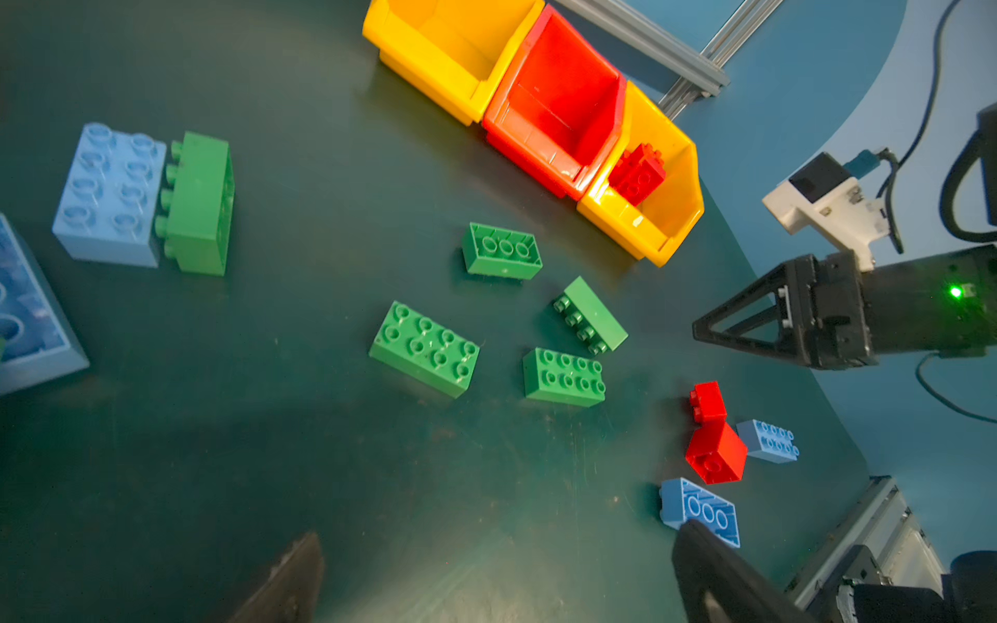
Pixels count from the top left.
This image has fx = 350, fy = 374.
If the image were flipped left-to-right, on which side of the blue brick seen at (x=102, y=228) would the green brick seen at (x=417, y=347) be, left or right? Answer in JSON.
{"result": "left"}
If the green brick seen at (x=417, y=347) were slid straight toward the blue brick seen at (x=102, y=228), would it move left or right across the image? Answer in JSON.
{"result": "left"}
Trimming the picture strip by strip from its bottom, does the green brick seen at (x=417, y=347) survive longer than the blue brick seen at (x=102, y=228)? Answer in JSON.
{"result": "no"}
